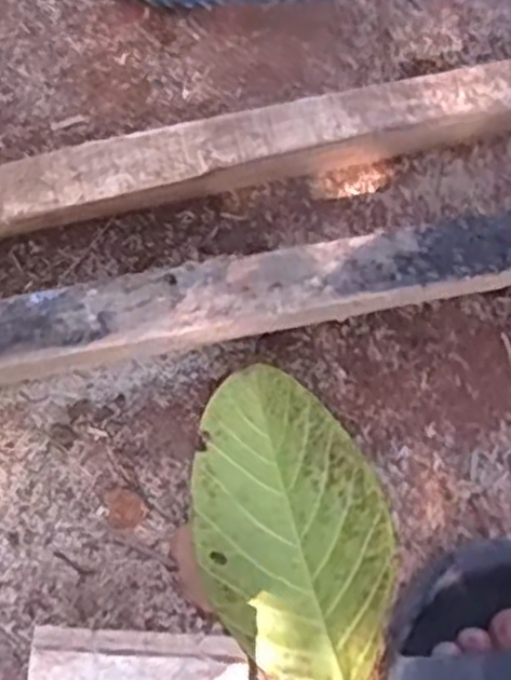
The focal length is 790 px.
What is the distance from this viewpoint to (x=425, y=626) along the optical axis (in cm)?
52.2

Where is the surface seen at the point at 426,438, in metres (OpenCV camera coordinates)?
(0.106, 0.058, 0.552)

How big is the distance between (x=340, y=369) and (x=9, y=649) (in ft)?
0.869

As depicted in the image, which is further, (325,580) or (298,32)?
(298,32)

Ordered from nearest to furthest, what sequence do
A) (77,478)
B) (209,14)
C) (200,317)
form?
(200,317) < (77,478) < (209,14)

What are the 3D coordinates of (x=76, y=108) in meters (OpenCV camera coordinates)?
(-0.127, -0.165, 0.536)

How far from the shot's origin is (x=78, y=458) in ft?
1.684

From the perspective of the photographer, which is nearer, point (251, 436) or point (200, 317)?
point (200, 317)

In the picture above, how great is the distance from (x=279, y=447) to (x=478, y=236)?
0.176m

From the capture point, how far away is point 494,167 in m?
0.586

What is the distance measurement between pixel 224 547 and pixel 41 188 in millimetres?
246

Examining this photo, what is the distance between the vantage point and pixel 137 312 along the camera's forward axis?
45.7 centimetres

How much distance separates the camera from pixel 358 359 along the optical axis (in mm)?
551

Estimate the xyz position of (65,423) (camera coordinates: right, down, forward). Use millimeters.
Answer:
(-123, 53, 514)

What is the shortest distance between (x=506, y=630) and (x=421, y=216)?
10.02 inches

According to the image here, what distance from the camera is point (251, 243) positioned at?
547 mm

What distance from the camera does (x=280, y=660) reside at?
516 millimetres

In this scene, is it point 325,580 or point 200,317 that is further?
point 325,580

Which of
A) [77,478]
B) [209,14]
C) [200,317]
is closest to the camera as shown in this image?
[200,317]

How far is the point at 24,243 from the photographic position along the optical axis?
522 mm

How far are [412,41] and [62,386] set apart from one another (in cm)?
36.3

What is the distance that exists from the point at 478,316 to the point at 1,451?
32.7 centimetres

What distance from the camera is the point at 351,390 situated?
546 millimetres
